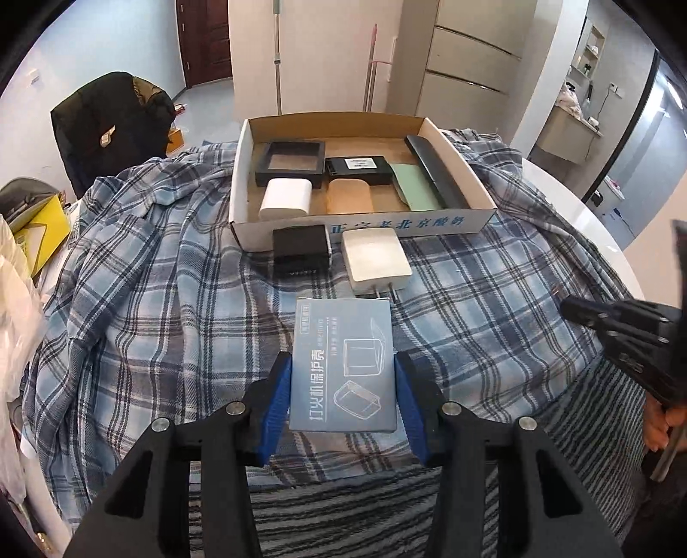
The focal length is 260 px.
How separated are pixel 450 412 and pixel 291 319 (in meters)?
0.129

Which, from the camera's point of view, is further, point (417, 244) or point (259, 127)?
point (259, 127)

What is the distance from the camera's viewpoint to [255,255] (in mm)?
208

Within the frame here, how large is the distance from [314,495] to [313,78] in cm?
168.9

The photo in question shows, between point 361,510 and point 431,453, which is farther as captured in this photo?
point 361,510

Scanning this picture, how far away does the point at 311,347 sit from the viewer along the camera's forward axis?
0.369ft

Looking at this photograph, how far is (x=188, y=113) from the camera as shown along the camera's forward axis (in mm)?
2007

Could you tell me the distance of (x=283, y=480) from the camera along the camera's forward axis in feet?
0.411

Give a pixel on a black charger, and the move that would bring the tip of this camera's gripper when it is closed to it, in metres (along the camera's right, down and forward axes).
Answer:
(301, 249), offset (-0.029, -0.063, 0.052)

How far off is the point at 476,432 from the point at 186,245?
0.224 m

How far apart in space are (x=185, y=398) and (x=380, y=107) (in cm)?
177.8

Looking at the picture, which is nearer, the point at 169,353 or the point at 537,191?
the point at 169,353

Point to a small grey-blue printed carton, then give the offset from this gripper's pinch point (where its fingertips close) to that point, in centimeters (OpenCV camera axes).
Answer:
(344, 335), offset (0.1, -1.5, -1.5)

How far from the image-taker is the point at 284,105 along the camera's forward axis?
1271 millimetres

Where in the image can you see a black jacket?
(116, 112)

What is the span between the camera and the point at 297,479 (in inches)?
4.92

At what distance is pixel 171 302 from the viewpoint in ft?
0.598

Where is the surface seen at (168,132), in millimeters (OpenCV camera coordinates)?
(-896, -806, 947)

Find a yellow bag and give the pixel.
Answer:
[43,228]

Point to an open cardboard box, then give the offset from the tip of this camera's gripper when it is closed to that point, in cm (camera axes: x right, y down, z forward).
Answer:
[468, 223], offset (12.2, -9.9, 10.0)

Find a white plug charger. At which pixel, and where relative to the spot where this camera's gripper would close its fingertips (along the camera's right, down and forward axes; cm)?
(376, 260), offset (2.5, -5.7, 6.2)

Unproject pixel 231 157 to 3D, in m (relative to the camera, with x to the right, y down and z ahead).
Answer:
(-0.136, -0.162, 0.272)

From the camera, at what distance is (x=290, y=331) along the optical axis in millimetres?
176
